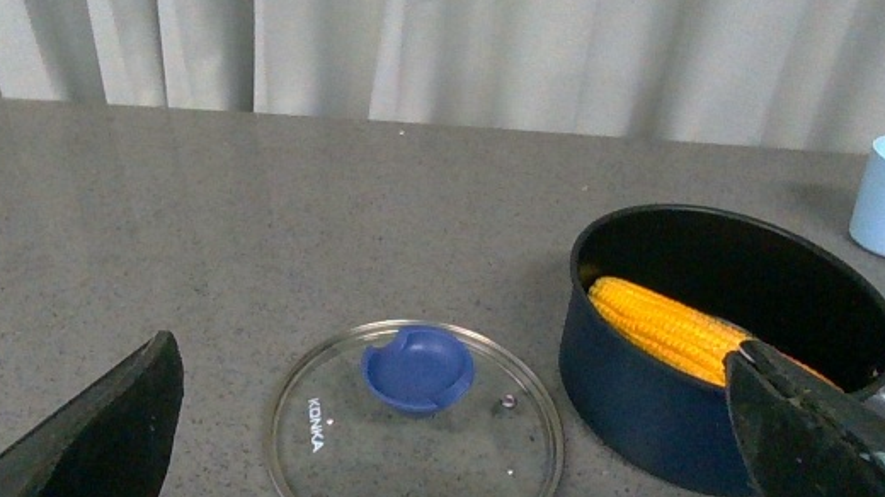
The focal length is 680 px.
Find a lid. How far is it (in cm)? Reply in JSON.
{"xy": [414, 441], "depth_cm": 38.2}
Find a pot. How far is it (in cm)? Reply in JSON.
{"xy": [659, 387], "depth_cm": 33.1}
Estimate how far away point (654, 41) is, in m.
0.681
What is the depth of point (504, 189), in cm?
63.0
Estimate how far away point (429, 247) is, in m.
0.547
